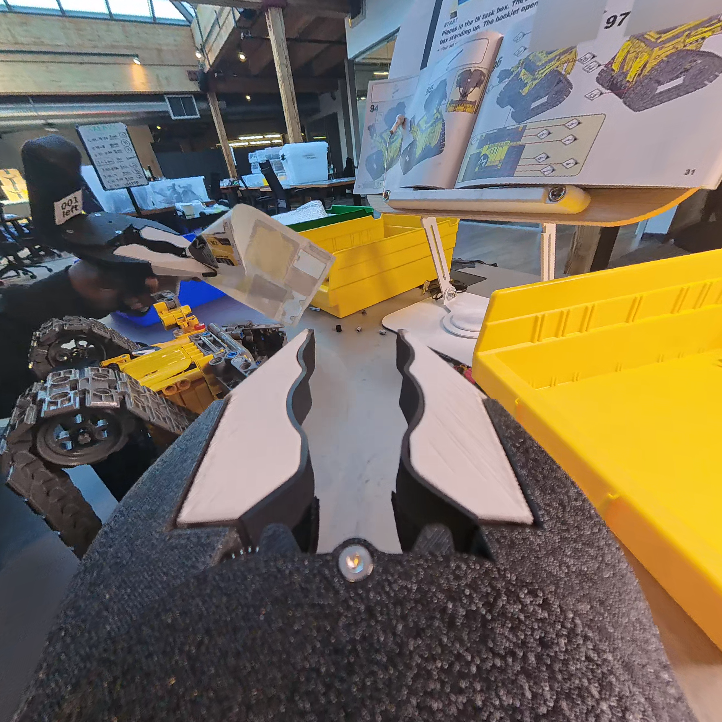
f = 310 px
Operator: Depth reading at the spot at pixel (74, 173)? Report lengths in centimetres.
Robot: I'd say 31.0 cm.
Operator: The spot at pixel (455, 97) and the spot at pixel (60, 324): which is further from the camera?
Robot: My answer is the spot at pixel (455, 97).
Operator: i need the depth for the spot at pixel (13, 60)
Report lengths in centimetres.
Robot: I'd say 473.8 cm.
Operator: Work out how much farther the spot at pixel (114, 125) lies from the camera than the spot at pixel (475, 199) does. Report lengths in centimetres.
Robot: It's 143.0 cm farther away.
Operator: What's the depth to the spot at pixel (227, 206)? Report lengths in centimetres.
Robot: It's roughly 261.0 cm from the lens.
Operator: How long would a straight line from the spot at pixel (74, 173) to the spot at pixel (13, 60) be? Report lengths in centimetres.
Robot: My estimate is 807.2 cm.
